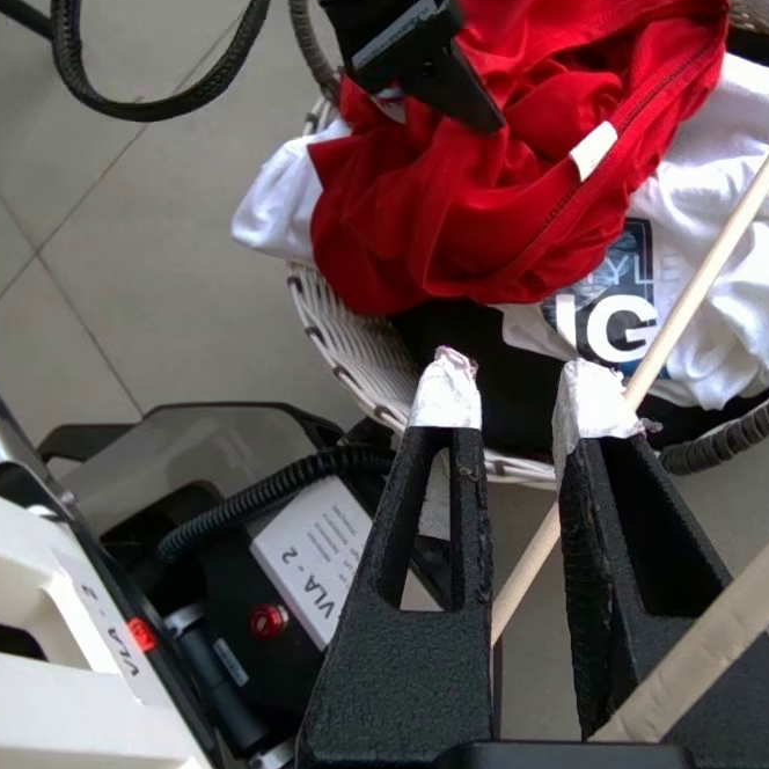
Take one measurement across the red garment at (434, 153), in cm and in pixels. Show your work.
Actual span ≈ 19.6 cm
Edges: (310, 153), (663, 153)
Span in the image = 663 − 310 = 353 px
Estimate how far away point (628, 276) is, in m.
0.42
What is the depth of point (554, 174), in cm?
36.2
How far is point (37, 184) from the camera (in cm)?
108.6
